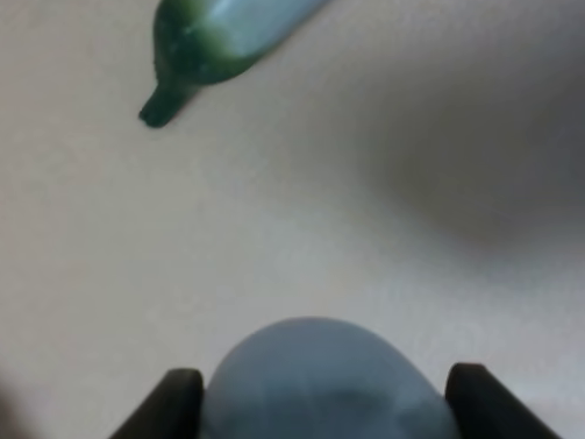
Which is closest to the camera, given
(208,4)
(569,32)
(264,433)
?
(264,433)

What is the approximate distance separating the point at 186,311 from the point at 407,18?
0.357 ft

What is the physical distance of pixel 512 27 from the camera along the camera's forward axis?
20.3cm

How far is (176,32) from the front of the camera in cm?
17.8

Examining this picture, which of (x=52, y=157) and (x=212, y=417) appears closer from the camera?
(x=212, y=417)

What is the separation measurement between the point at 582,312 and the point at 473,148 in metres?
0.058

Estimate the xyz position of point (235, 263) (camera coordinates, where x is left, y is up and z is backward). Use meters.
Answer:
(0.017, -0.014, -0.216)

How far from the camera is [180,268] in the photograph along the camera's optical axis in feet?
0.712

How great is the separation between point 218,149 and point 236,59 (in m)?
0.037

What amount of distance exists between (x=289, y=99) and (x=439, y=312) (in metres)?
0.078

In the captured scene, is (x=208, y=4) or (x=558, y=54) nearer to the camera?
(x=208, y=4)

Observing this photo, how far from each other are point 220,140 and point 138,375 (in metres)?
0.078

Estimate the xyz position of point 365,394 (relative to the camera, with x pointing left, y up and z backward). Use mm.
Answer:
(-10, -25, -99)

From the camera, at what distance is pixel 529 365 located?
0.213m

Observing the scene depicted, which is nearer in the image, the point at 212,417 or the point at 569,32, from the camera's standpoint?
the point at 212,417

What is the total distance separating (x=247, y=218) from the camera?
21.4 centimetres

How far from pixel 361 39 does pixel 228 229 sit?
6.8 centimetres

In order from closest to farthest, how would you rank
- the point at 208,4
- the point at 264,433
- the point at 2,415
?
the point at 264,433 → the point at 208,4 → the point at 2,415

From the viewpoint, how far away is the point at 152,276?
8.57 inches

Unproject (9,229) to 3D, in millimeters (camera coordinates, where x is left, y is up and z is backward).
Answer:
(87, -3, -219)

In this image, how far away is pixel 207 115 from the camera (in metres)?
0.211

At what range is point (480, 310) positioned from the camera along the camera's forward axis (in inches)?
8.37

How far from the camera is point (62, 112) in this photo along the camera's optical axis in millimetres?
214
